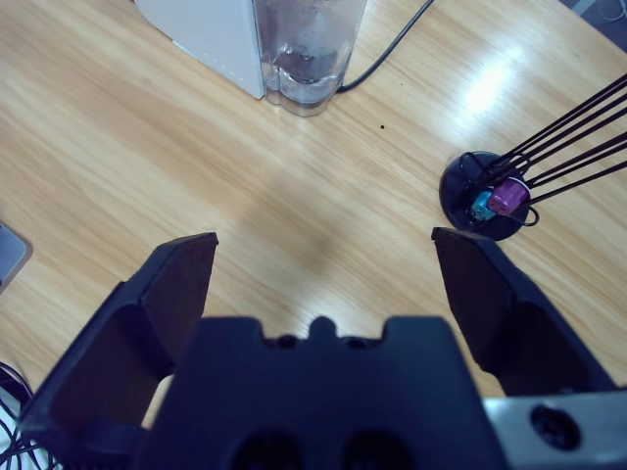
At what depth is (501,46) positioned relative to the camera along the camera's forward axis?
1.286 ft

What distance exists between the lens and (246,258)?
12.32 inches

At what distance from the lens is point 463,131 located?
366 mm

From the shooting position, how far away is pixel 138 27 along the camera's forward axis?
0.335m

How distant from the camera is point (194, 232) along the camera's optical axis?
31.0 cm

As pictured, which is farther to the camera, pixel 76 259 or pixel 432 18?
pixel 432 18

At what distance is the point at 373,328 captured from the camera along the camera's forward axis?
1.046 feet

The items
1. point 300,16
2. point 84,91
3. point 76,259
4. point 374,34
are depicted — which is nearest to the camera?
point 300,16

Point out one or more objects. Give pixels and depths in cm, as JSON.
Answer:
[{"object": "black capsule stand", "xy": [457, 199], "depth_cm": 34.0}]

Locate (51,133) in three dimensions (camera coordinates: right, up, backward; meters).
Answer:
(-0.292, 0.125, -0.306)

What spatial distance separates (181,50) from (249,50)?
128mm

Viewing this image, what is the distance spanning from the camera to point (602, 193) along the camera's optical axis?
1.240 feet

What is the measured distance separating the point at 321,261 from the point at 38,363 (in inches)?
11.66

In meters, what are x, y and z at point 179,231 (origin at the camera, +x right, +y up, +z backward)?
(-0.150, 0.018, -0.309)

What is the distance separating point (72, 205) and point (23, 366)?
16.6 centimetres

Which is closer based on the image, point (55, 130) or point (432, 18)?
point (55, 130)

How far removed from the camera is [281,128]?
33.8cm

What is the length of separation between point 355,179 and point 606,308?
354mm
